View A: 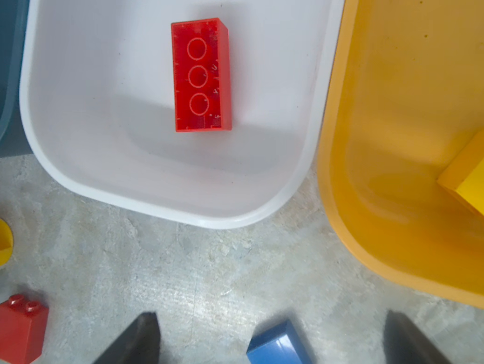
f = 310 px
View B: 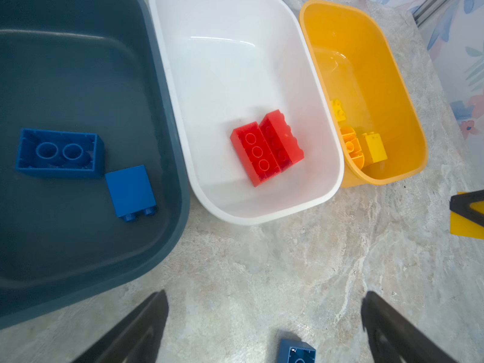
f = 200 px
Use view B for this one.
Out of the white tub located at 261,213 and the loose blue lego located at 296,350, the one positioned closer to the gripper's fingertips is the white tub.
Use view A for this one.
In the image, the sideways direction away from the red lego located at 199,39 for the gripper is right.
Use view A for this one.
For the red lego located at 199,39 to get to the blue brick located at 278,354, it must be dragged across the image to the right.
